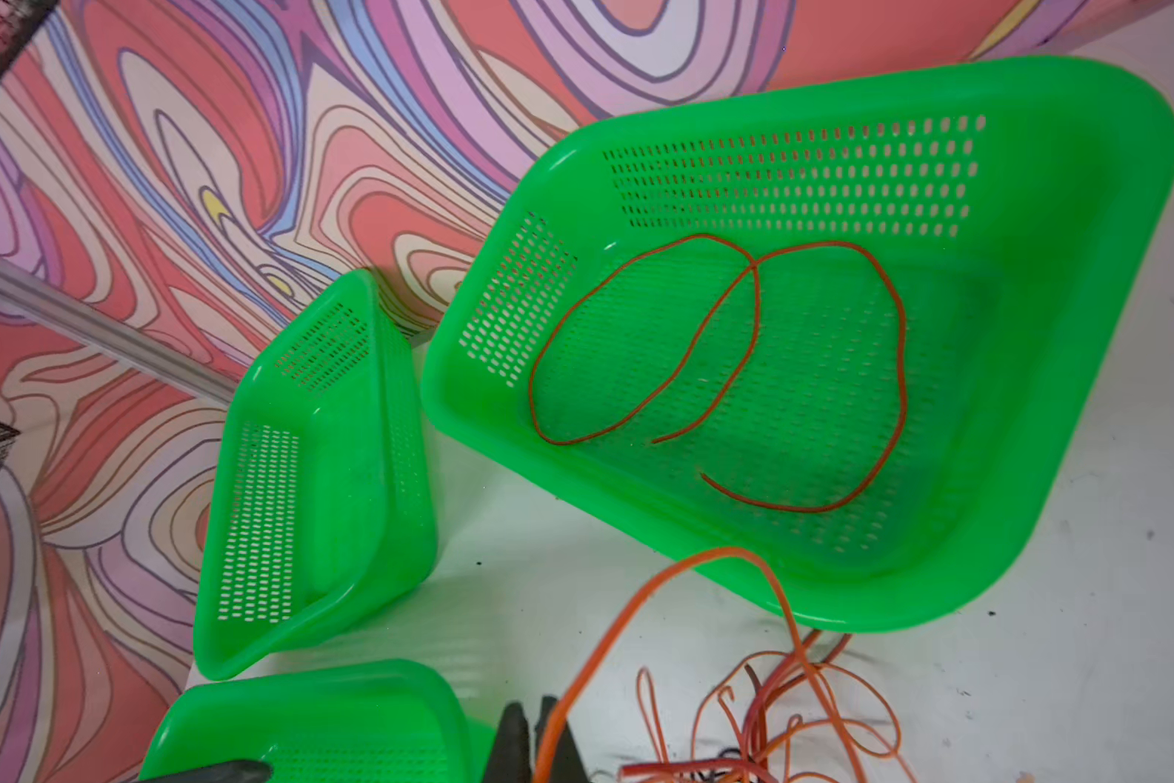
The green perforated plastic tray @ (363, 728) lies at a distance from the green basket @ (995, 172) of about 54.2 centimeters.
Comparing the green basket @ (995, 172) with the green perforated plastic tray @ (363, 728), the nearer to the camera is the green basket.
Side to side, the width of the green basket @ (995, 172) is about 37.1 centimeters.
